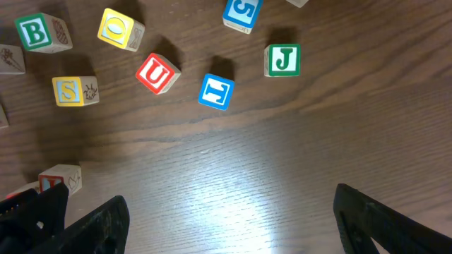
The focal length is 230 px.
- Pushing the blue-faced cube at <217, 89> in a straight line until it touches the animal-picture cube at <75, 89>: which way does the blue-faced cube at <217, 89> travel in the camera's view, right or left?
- left
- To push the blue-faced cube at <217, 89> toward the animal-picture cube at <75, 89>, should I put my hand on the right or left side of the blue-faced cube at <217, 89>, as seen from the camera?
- right
